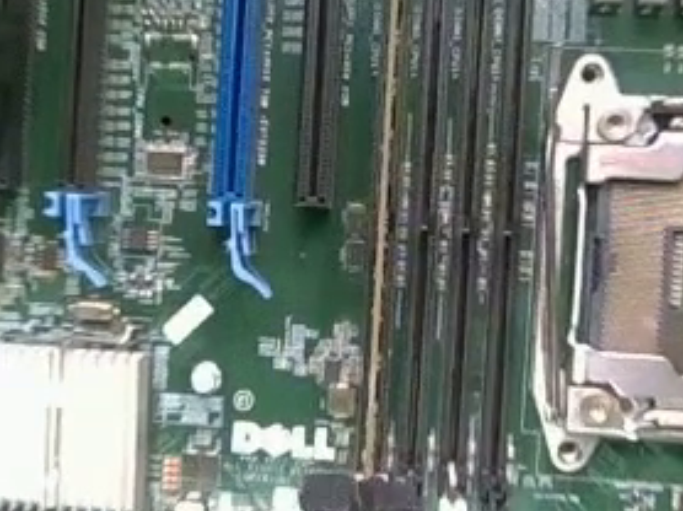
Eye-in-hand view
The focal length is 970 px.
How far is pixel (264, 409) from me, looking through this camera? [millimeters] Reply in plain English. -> Relative to the camera, pixel (264, 409) sits at a depth of 252 mm.
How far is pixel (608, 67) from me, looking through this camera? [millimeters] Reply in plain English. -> Relative to the camera, pixel (608, 67) sits at a depth of 241 mm.
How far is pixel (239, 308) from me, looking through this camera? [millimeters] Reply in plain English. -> Relative to the camera, pixel (239, 308) sits at a depth of 251 mm.
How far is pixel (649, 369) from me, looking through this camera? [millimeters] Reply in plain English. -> Relative to the camera, pixel (649, 369) sits at a depth of 241 mm.
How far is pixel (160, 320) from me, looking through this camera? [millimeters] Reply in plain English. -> Relative to the camera, pixel (160, 320) sits at a depth of 252 mm.
